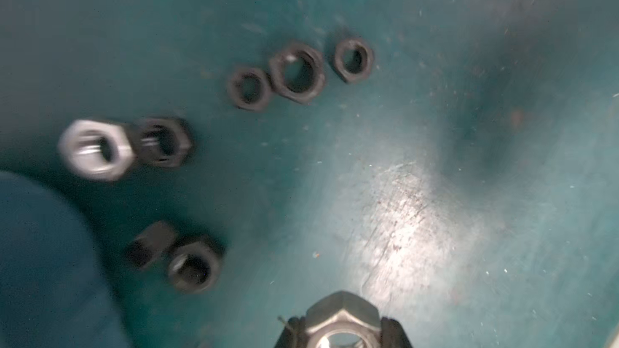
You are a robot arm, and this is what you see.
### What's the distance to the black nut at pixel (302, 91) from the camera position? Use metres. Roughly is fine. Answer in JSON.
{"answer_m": 0.12}

